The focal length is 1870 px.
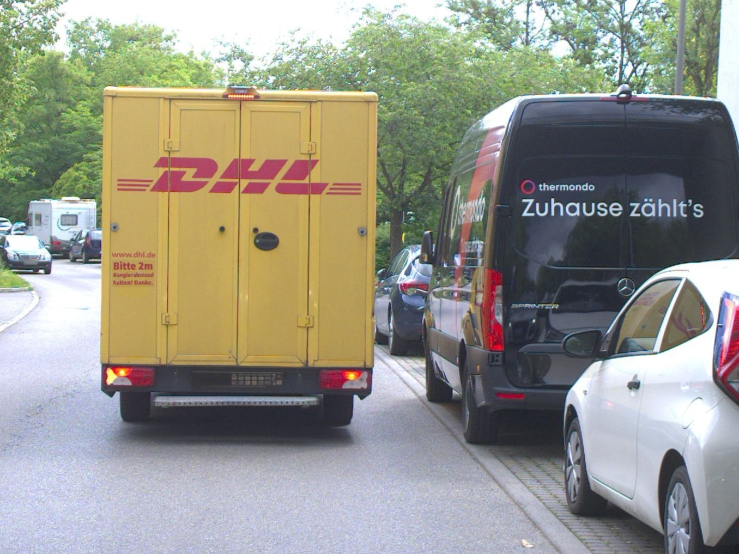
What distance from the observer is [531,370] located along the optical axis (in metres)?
12.9

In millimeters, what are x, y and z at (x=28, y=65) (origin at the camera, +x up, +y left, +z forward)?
(2962, 4793, 26140)

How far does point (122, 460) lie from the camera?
43.1 ft

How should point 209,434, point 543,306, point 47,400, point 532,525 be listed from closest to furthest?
1. point 532,525
2. point 543,306
3. point 209,434
4. point 47,400

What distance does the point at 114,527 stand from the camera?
1007 centimetres

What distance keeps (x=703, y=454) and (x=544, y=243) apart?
5147 mm

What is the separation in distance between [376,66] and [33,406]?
19837mm

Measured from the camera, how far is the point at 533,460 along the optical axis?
13356 mm

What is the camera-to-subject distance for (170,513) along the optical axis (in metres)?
10.6

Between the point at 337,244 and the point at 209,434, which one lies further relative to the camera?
the point at 209,434

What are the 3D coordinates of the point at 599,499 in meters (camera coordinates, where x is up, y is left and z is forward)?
(-1.20, -1.25, 10.19)

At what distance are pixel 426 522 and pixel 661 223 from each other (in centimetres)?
333

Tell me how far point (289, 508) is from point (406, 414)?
614 centimetres

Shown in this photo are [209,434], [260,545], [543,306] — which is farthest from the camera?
[209,434]

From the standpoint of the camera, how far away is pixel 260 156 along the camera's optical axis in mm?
13790

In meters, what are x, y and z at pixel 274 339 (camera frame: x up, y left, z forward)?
(-0.46, 0.70, 13.81)

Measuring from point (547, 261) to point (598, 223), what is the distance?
17.1 inches

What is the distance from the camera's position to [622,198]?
12879 millimetres

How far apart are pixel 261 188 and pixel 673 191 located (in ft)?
9.88

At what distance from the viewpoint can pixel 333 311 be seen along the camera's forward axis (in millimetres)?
13829

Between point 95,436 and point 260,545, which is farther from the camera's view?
point 95,436

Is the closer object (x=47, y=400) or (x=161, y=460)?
(x=161, y=460)

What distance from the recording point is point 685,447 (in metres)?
8.20
